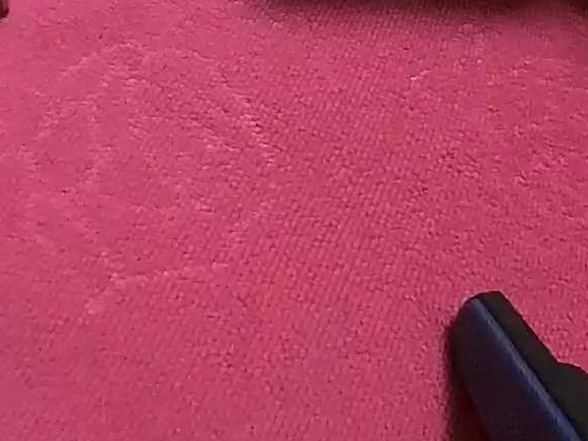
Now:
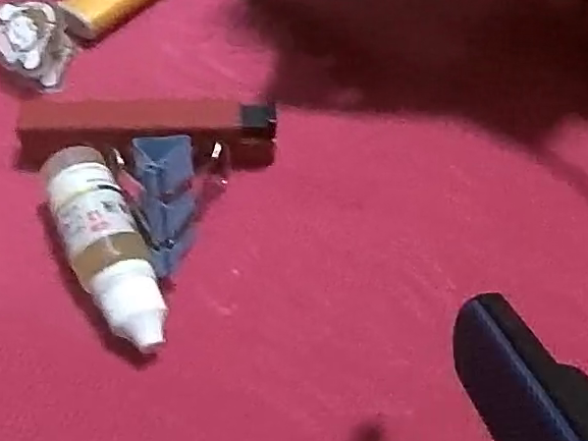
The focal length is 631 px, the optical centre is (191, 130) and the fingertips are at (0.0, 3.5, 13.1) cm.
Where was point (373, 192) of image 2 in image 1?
[131, 22]
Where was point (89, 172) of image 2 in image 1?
out of view
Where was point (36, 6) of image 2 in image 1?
out of view
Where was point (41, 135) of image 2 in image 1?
out of view
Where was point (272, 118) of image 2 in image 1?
out of view
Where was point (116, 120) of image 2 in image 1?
out of view
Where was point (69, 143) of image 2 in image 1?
out of view
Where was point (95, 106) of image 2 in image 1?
out of view
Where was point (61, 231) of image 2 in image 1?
out of view
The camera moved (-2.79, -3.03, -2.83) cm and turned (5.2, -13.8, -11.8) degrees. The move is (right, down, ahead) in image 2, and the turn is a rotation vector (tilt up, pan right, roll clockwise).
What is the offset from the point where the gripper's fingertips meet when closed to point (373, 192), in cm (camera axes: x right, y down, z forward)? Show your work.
Match in image 1: (131, 22)
Lens distortion: small
Without the rotation = (131, 22) rotated by (-5.2, 13.8, 11.8) degrees = (300, 85)
Shift in y = 85 - 192 = -107 px
Pixels from centre = 85 - 130 = -45 px
Depth = (focal length * move down - pixels from centre * move ahead) / shift = (631 * (-3.03) - (-45) * (-2.83)) / (-107) = (-1911.93 - 127.35) / (-107) = -2039.28 / (-107) = 19.1 cm
Right of the camera: about 5.7 cm
Down from the camera: about 1.9 cm
Offset = (right, down, depth) - fingertips = (5.7, 1.9, 19.1) - (0.0, 3.5, 13.1) = (5.7, -1.6, 6.0) cm
Is that point where the fingertips would close? no
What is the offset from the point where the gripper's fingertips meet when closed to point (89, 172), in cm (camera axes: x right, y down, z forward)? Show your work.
Match in image 1: out of view, so can't triangulate
Depth: about 17.2 cm
Right of the camera = (x - centre x) * depth / focal length = (89 - 191) * 17.2 / 631 = -2.8 cm
Down from the camera = (y - centre y) * depth / focal length = (172 - 130) * 17.2 / 631 = 1.1 cm
Offset = (right, down, depth) - fingertips = (-2.8, 1.1, 17.2) - (0.0, 3.5, 13.1) = (-2.8, -2.4, 4.1) cm
Is that point where the fingertips would close? no
